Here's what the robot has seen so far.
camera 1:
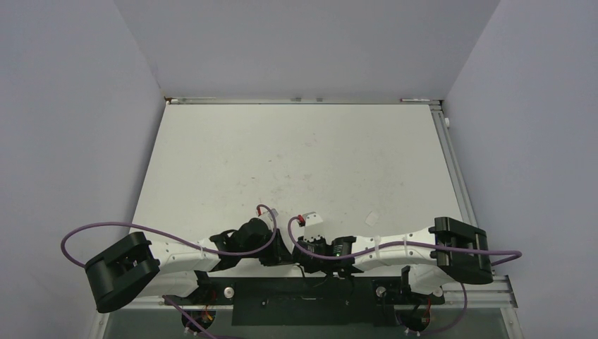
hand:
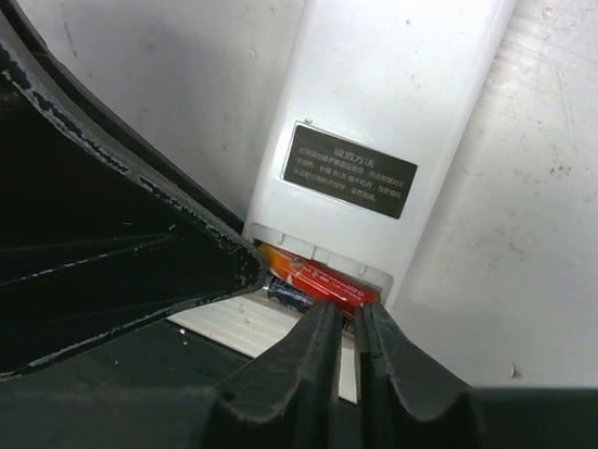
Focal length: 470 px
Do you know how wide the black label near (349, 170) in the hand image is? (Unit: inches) 0.7
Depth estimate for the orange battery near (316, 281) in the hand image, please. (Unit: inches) 6.0
